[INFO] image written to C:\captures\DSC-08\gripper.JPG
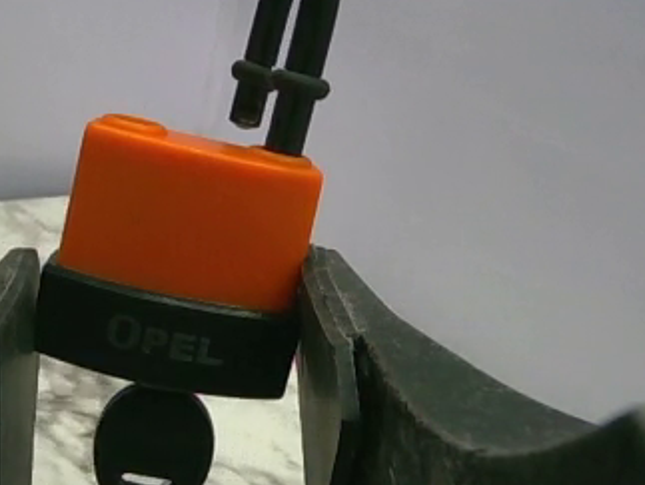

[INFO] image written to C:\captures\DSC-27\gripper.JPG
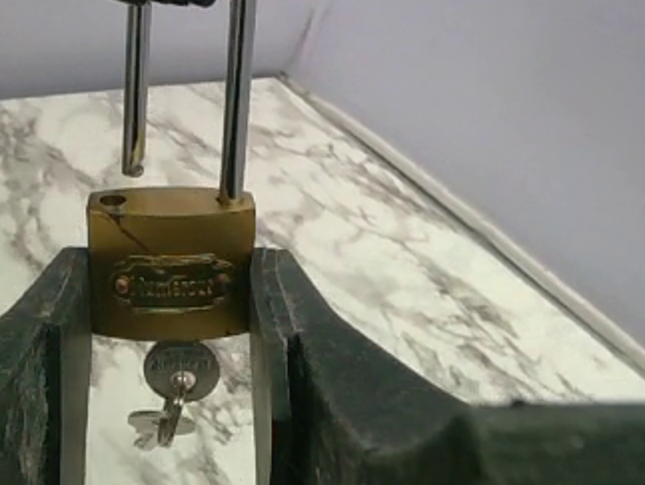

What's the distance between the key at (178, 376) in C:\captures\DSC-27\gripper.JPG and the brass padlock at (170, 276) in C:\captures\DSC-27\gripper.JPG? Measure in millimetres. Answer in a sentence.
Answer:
I get 24 mm.
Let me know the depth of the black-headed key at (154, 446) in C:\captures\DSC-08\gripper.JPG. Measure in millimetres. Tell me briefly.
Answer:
Estimated at 143 mm.
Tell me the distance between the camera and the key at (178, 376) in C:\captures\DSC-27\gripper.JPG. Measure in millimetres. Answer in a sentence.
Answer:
The camera is 154 mm from the key at (178, 376) in C:\captures\DSC-27\gripper.JPG.
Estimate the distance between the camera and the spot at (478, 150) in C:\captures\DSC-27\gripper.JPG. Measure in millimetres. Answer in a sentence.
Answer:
The camera is 793 mm from the spot at (478, 150) in C:\captures\DSC-27\gripper.JPG.
